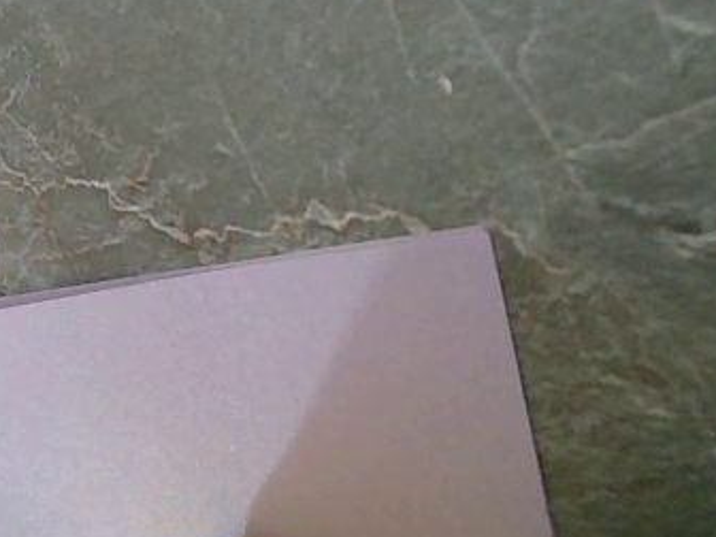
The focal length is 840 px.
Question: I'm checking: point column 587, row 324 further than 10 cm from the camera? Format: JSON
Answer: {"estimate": false}

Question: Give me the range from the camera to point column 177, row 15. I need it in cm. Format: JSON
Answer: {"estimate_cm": 7}

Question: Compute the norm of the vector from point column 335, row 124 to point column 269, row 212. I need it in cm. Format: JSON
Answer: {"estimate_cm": 1}

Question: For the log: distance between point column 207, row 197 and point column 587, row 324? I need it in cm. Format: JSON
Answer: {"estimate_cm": 4}

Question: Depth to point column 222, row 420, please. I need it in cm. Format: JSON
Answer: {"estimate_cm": 8}

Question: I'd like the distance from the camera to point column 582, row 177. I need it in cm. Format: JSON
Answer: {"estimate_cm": 6}

